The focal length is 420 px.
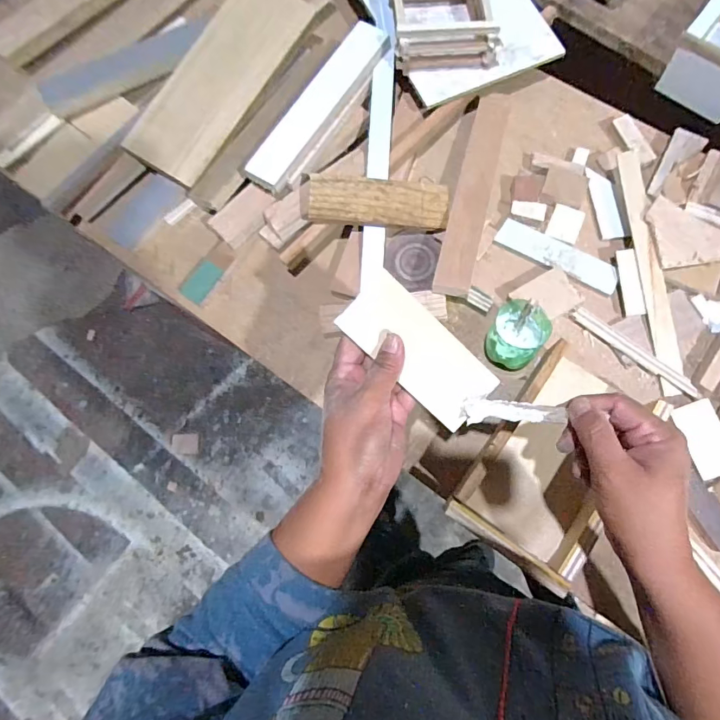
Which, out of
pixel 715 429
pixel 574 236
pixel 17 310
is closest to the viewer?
pixel 715 429

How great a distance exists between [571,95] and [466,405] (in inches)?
19.01

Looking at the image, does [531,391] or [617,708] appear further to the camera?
[531,391]

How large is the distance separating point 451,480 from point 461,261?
9.46 inches

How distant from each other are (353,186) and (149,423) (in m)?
1.056

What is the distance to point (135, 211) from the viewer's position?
56.9cm

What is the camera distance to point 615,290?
0.466 metres

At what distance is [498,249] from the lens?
50.8cm

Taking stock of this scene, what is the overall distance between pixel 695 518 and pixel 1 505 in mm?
1558

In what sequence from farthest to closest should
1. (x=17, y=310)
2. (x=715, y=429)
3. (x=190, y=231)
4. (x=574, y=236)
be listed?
1. (x=17, y=310)
2. (x=190, y=231)
3. (x=574, y=236)
4. (x=715, y=429)

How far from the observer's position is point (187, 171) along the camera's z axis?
552 millimetres

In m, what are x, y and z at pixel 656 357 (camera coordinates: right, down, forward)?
(0.328, -0.002, 0.438)

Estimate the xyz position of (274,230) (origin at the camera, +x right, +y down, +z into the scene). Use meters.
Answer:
(-0.095, -0.147, 0.515)

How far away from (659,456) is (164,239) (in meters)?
0.569

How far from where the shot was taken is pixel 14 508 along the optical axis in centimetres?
122.1

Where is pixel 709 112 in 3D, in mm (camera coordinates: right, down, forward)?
(417, -292, 487)

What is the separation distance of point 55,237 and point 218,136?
1089 mm

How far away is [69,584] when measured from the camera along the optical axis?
119.3 cm

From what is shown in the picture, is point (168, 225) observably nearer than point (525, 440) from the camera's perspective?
No

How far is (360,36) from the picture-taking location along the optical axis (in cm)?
53.3

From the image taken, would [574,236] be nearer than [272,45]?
Yes

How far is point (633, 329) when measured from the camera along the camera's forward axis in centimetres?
45.1

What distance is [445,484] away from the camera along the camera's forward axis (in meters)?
0.441
